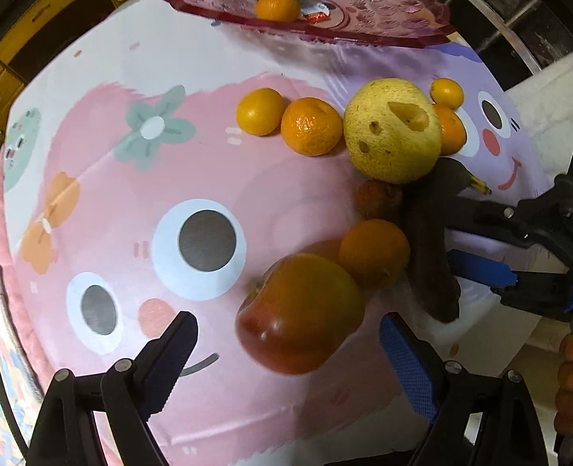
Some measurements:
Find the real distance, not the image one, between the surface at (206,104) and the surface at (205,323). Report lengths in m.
0.163 m
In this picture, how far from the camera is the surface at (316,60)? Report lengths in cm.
17.8 cm
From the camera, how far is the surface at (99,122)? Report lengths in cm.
15.7 cm
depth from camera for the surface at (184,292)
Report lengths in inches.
6.1 in
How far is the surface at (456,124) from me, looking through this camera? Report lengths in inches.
5.8 in
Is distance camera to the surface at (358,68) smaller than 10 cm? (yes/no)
No
